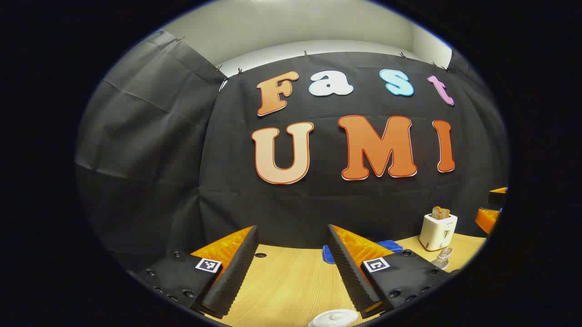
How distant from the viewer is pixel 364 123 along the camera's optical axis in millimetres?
569

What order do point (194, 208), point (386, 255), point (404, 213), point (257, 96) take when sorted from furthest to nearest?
point (257, 96) → point (194, 208) → point (404, 213) → point (386, 255)

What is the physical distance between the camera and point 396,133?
0.517 metres

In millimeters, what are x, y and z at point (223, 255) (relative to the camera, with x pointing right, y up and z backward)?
(-50, -74, -79)

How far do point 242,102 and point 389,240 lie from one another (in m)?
1.163

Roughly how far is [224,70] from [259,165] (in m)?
1.001

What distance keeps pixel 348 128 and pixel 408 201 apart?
48.6 centimetres

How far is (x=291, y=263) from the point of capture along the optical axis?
18.92 inches

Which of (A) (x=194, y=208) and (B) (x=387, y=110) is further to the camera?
(A) (x=194, y=208)

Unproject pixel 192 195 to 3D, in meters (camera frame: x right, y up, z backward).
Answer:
(-0.516, -0.168, -0.617)

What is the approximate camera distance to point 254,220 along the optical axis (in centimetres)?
67.3

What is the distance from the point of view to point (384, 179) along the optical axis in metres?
0.543

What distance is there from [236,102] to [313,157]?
59.2cm

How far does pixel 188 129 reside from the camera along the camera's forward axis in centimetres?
59.8

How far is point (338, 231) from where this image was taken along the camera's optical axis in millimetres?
125

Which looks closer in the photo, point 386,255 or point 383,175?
point 386,255

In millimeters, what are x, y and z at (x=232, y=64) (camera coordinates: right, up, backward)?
(-493, 972, -843)

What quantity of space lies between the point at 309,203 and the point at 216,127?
681 mm

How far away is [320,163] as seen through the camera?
2.069ft

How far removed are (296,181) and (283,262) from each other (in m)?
0.418

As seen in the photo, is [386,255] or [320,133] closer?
[386,255]

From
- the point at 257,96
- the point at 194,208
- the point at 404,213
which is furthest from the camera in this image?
the point at 257,96

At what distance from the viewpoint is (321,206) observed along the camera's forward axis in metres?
0.618
